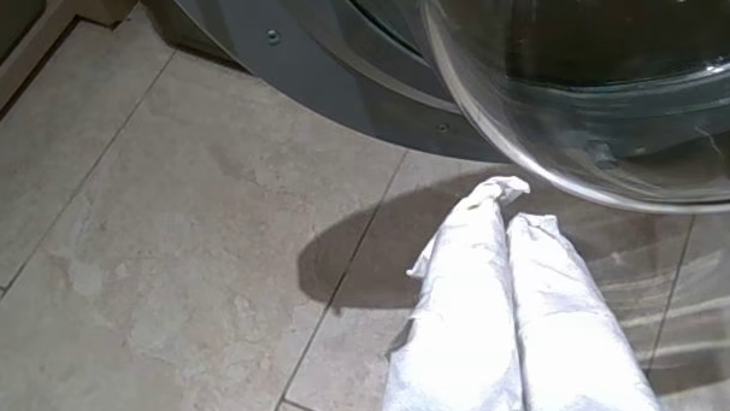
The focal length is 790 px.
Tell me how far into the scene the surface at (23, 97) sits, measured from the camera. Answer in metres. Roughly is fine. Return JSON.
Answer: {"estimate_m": 1.09}
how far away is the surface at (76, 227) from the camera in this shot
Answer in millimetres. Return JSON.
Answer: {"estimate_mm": 970}
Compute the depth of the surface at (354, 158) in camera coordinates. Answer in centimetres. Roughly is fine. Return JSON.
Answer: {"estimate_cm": 97}
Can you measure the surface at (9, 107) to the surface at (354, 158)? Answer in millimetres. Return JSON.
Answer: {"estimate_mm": 476}
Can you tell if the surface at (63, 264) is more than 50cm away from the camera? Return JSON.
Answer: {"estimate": true}
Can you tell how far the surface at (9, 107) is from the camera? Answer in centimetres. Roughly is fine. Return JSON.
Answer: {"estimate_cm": 108}
